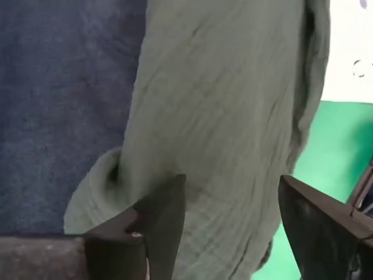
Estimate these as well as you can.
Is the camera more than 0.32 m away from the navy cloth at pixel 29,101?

No.

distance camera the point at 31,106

0.134 m.

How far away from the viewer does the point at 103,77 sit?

0.147 m.

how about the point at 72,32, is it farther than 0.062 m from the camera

Yes.

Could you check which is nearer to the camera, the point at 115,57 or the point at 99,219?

The point at 99,219.

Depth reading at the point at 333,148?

0.266 m.

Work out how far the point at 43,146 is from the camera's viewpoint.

0.139 m.

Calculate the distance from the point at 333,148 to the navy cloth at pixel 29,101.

0.277 m.

